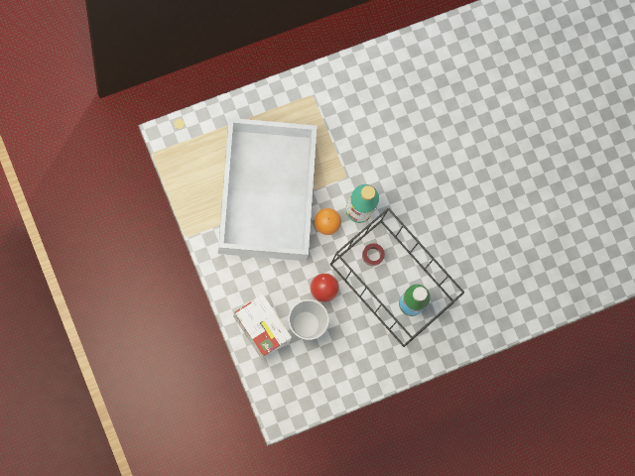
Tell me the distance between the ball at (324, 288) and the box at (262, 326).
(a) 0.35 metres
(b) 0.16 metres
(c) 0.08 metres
(b)
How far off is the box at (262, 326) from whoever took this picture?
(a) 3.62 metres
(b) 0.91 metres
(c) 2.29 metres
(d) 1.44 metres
(a)
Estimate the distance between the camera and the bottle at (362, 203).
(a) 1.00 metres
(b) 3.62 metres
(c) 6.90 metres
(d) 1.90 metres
(b)
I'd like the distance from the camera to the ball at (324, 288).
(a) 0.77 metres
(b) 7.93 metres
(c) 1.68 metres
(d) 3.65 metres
(d)
